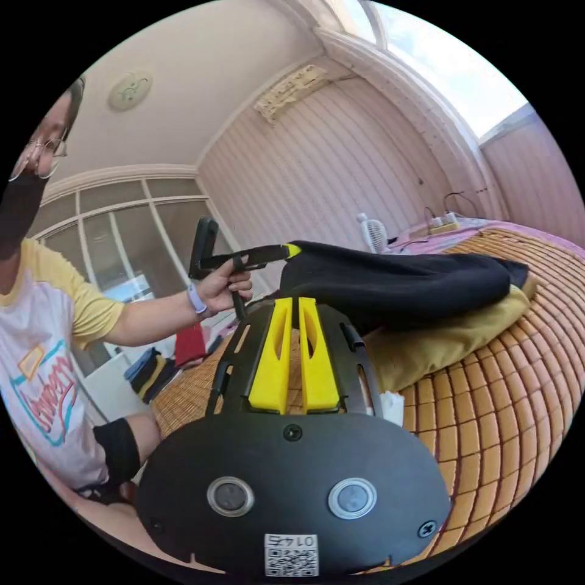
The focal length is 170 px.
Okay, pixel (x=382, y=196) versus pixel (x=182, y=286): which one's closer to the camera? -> pixel (x=382, y=196)
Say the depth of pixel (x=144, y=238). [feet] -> 5.5
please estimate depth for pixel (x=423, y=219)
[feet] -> 4.9
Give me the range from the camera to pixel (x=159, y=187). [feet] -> 6.2
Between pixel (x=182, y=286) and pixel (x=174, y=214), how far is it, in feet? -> 3.8
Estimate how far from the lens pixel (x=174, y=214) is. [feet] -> 6.8
